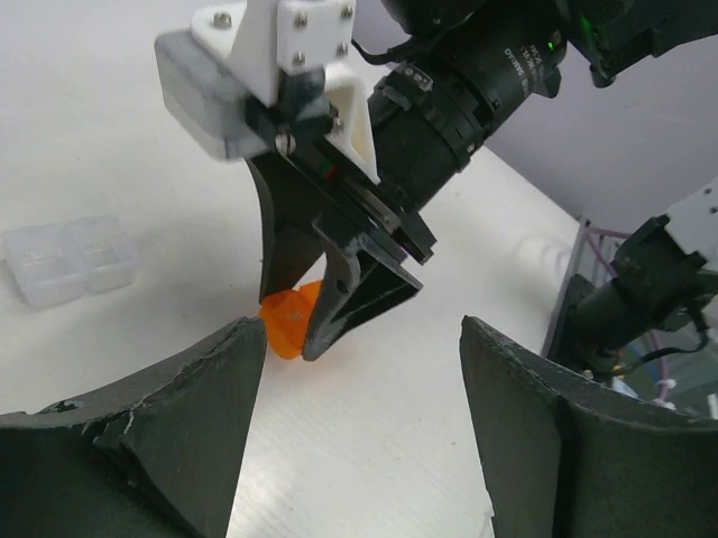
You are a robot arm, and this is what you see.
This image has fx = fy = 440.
Straight-line distance, the surface at <236, 420> to the surface at <275, 471>: 5.4 inches.
From the viewpoint of this photo, the surface at <695, 79> is 23.0 inches away.
Judging by eye, the surface at <525, 294> is 18.7 inches from the camera.
When the surface at <427, 334> and the surface at <484, 444> are compared by camera distance, the farther is the surface at <427, 334>.
Depth-wise, of the surface at <236, 420> and the surface at <7, 243>, the nearer is the surface at <236, 420>.
The surface at <275, 471> has a depth from the camera of 9.4 inches.
